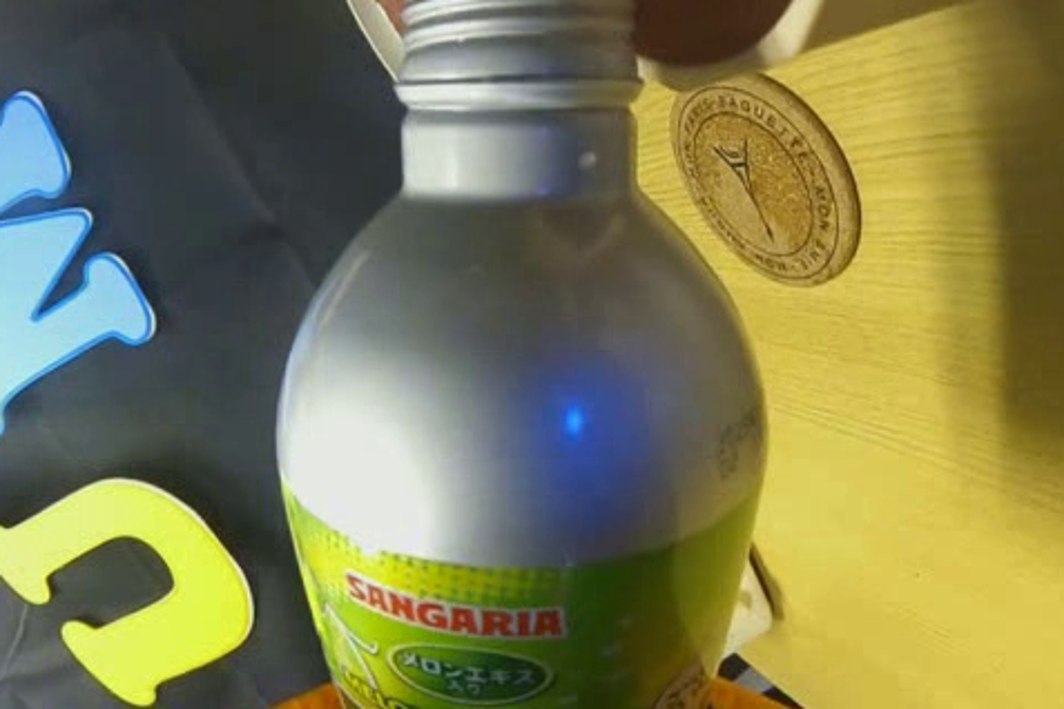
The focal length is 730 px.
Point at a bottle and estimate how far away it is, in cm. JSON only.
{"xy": [520, 395], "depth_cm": 7.4}
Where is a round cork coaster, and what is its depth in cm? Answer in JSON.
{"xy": [768, 177], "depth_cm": 27.7}
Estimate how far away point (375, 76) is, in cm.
62.8
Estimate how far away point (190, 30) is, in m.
0.576
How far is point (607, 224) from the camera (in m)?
0.081
